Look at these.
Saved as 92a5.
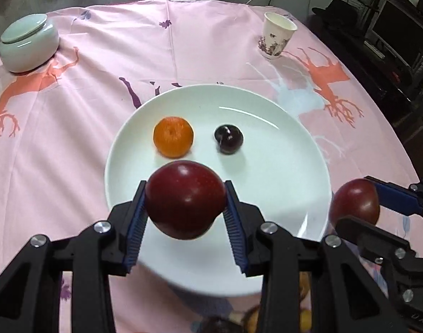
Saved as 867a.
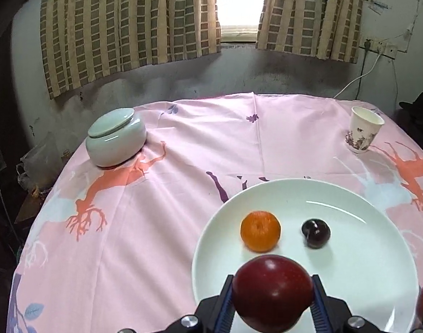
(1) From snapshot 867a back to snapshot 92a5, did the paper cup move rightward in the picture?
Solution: no
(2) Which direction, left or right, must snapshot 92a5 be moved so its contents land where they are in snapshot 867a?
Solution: right
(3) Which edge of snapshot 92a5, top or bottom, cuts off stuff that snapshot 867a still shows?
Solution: top
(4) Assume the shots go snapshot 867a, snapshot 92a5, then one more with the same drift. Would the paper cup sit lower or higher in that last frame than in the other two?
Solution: higher
